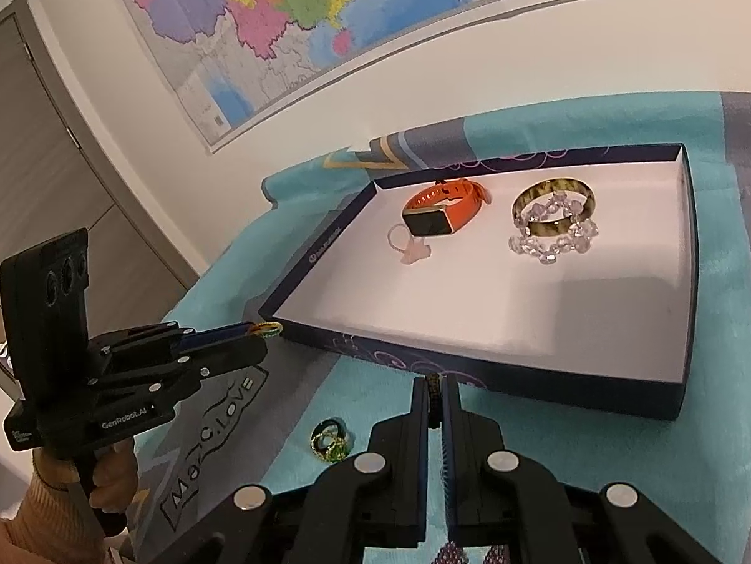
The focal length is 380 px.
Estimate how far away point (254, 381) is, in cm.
28.4
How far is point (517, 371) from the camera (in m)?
0.16
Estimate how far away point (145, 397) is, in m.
0.14
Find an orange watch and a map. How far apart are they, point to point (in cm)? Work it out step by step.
Orange watch: at (426, 215), depth ~ 29.6 cm
Map: at (246, 15), depth ~ 38.0 cm
Difference across the image ~ 41.1 cm
Depth difference = 38.0 - 29.6 = 8.4 cm
Straight-line distance = sqrt(difference across the image**2 + depth difference**2) = sqrt(41.1**2 + 8.4**2) = 41.9 cm
